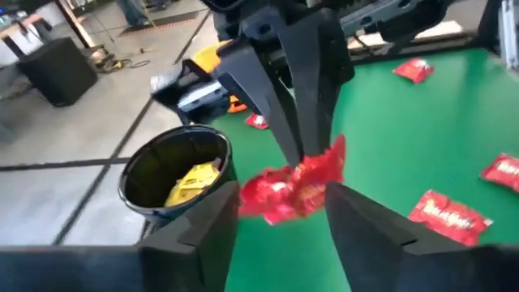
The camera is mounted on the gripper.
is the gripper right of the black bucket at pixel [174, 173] Yes
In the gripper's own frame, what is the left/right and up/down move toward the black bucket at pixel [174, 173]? Shift 17.3 centimetres to the left and 15.7 centimetres down.
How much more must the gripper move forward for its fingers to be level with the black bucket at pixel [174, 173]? It's 34.8 centimetres.
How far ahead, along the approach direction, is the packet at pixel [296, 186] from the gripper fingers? About 1.5 centimetres along the axis.
